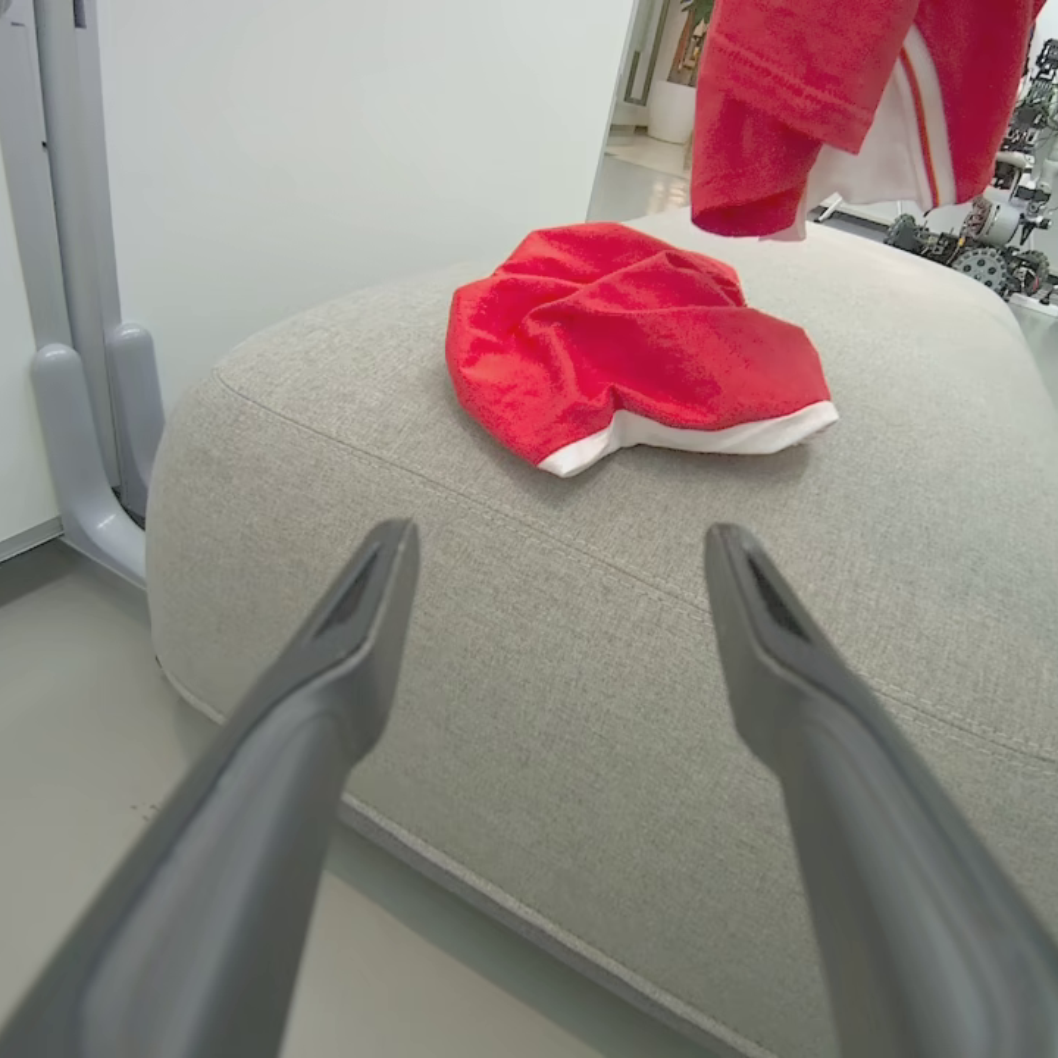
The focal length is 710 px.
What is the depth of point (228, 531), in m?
0.40
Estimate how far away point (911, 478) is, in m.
0.39
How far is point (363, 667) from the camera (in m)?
0.09
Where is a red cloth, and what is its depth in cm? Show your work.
Pixel: (614, 350)
Edges: (449, 365), (789, 324)
Size in the image = sqrt((789 - 449)**2 + (365 - 324)**2) = 342 px
Real size ~ 17.2 cm
Depth = focal length * real size / size in the image = 710 * 17.2 / 342 = 35.7 cm
